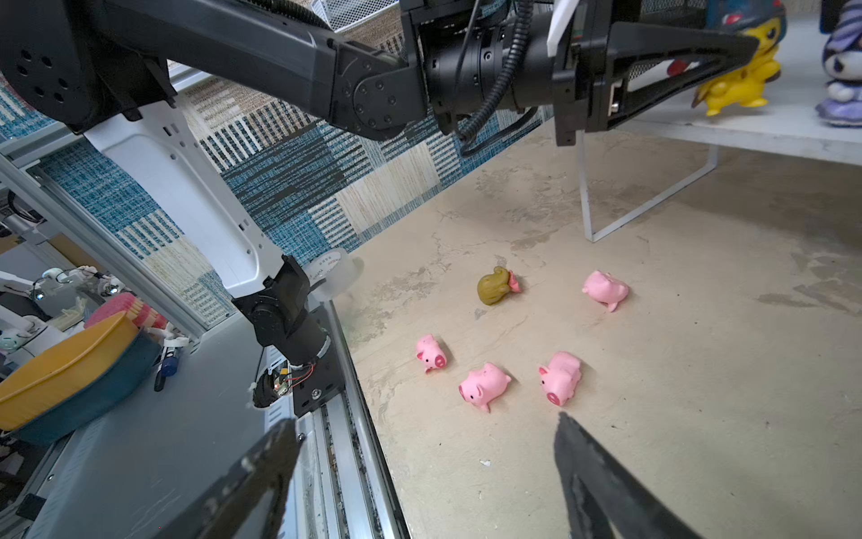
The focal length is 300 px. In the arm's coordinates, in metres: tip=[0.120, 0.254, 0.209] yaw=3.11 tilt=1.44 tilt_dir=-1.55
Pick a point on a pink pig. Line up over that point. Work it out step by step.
Pink pig: at (486, 382)
Going straight down, the gripper lands: below the image
Offset right in the image ≈ -0.003 m
Offset up in the image ≈ 0.133 m
Image right, in the arm's axes = (cos(yaw), sin(yaw)) = (cos(3.11), sin(3.11)) = (-1.000, 0.032)
Image up, in the arm's axes = (-sin(yaw), cos(yaw)) = (-0.032, -1.000)
Move = offset right × image right + offset up × image up = -0.003 × (-1.000, 0.032) + 0.133 × (-0.032, -1.000) = (-0.001, -0.133) m
Goal = tip + move = (0.120, 0.254) + (-0.001, -0.133) = (0.119, 0.121) m
Length of the move = √((-0.001)² + (-0.133)²) = 0.133 m
Already lined up (within 0.02 m)? 0.133 ≥ 0.02, so no
